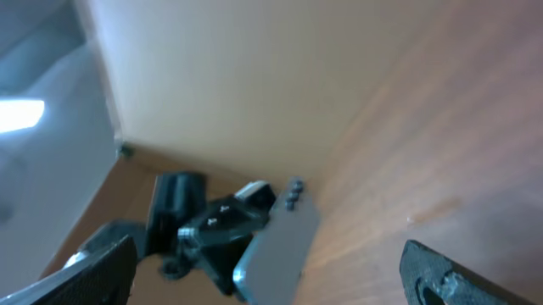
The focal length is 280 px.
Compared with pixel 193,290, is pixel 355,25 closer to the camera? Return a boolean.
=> true
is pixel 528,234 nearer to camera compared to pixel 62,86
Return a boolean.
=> true
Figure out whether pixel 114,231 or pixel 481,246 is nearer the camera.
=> pixel 481,246
